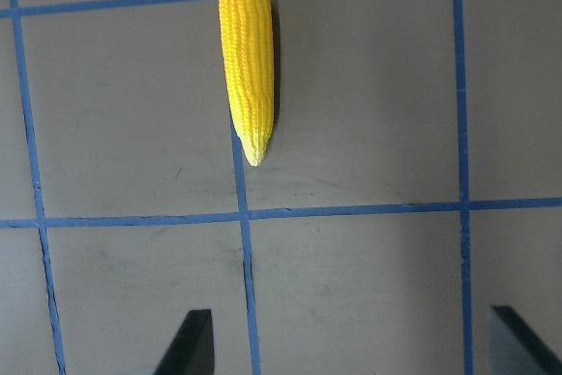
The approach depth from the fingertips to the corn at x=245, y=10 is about 28.8 cm.
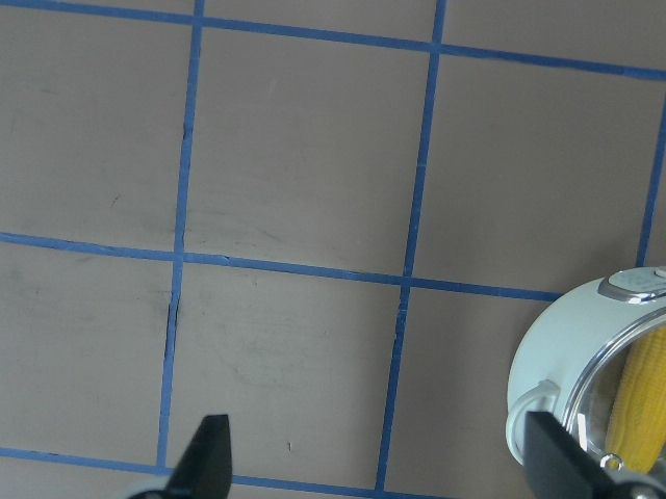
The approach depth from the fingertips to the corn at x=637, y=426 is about 25.9 cm.
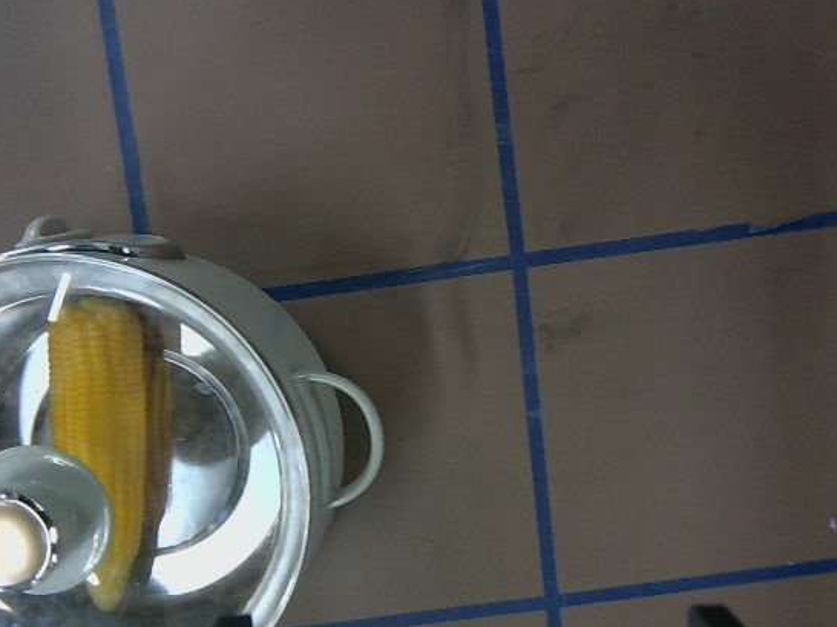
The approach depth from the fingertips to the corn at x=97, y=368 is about 22.4 cm.
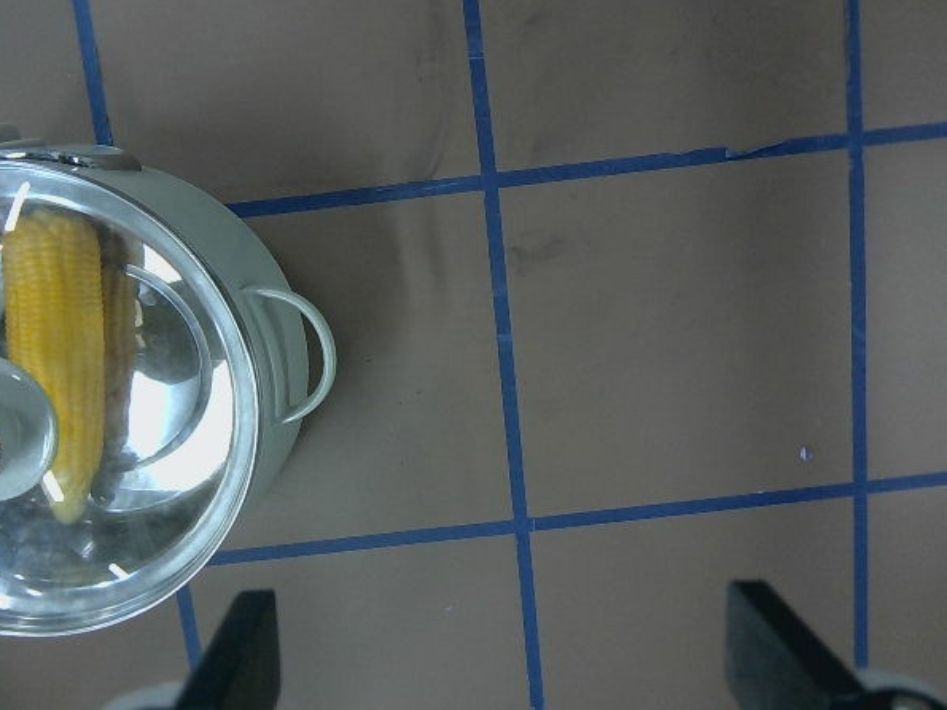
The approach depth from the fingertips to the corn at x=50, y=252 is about 23.8 cm.
